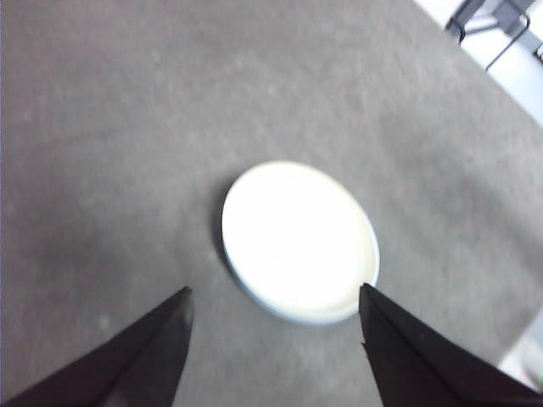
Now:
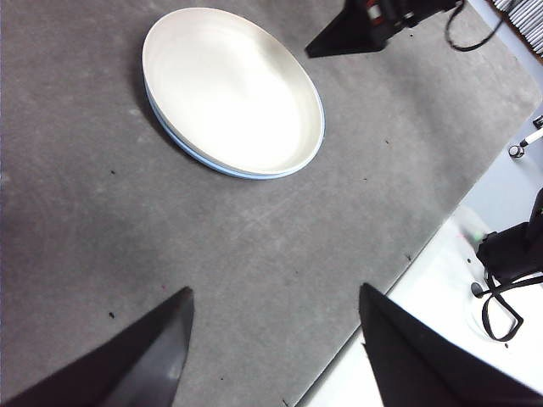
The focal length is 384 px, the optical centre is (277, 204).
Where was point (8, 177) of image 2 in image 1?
[108, 323]
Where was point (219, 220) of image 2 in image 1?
[277, 361]
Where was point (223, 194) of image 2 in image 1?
[282, 333]
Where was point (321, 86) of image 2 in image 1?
[378, 215]
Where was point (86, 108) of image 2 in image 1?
[173, 254]
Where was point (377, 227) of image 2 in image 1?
hidden
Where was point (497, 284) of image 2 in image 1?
out of view
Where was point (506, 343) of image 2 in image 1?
out of view
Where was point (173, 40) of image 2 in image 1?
[247, 188]
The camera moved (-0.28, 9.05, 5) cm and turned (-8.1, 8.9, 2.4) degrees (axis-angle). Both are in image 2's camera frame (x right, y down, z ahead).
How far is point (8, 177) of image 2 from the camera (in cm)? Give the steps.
In image 1: (108, 323)
Lens distortion: small
With the camera's turn undone = (108, 323) rotated by (8.1, -8.9, -2.4) degrees = (43, 281)
Shift in y = 281 - 177 = 104 px
Pixels from centre = 281 - 204 = 77 px
Depth = (focal length * move down - pixels from centre * move ahead) / shift = (384 * 9.05 - 77 * 5) / 104 = (3475.2 - 385) / 104 = 3090.2 / 104 = 29.7 cm
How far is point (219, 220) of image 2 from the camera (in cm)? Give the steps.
In image 1: (277, 361)
Lens distortion: small
With the camera's turn undone = (277, 361) rotated by (8.1, -8.9, -2.4) degrees = (223, 303)
Shift in y = 303 - 220 = 83 px
Pixels from centre = 303 - 204 = 99 px
Depth = (focal length * move down - pixels from centre * move ahead) / shift = (384 * 9.05 - 99 * 5) / 83 = (3475.2 - 495) / 83 = 2980.2 / 83 = 35.9 cm
